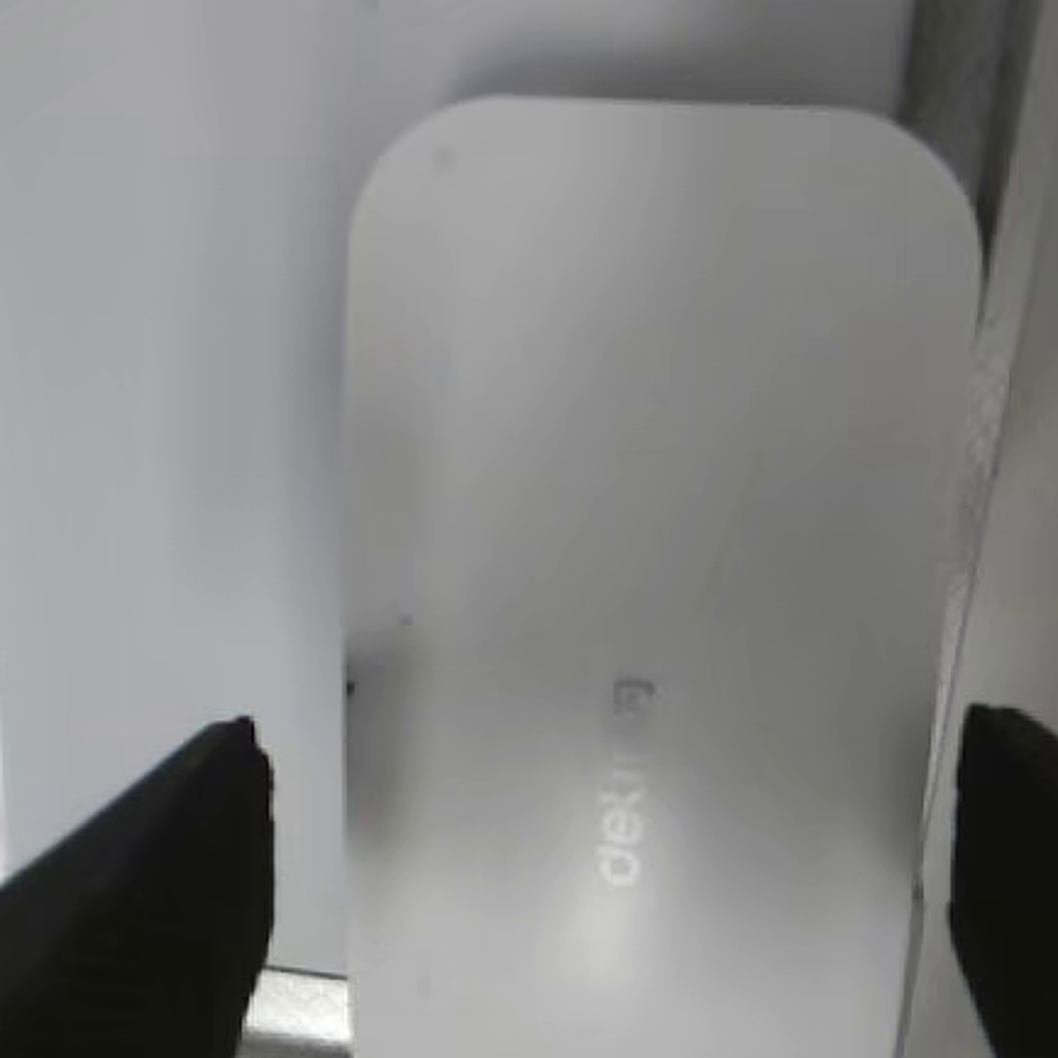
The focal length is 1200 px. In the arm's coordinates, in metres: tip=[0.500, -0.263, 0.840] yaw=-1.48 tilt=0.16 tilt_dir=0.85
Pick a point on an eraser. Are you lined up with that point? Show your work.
Eraser: at (653, 663)
Spot straight below the gripper: (609, 783)
Offset right in the image ≈ 0.004 m
Offset up in the image ≈ 0.013 m
Image right, in the arm's axes = (cos(yaw), sin(yaw)) = (cos(-1.48), sin(-1.48)) = (0.091, -0.996)
Image up, in the arm's axes = (-sin(yaw), cos(yaw)) = (0.996, 0.091)
Move = offset right × image right + offset up × image up = 0.004 × (0.091, -0.996) + 0.013 × (0.996, 0.091) = (0.013, -0.003) m
New position = tip + move = (0.500, -0.263) + (0.013, -0.003) = (0.513, -0.266) m
Distance to move = √(0.013² + (-0.003)²) = 0.013 m
Lined up (within 0.02 m)? 0.013 < 0.02, so yes
